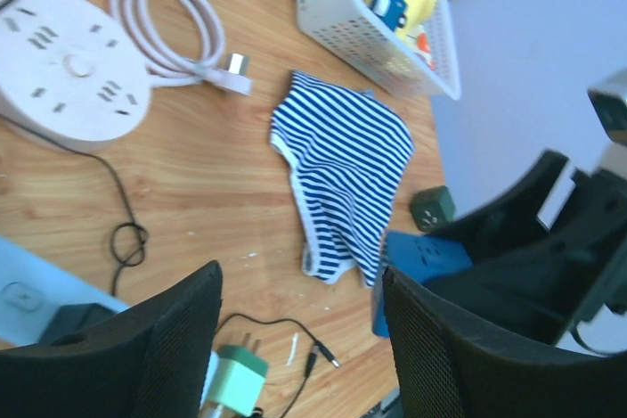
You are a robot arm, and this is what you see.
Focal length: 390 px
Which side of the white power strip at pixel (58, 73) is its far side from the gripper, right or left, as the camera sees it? left
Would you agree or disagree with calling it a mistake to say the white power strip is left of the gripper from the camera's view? disagree
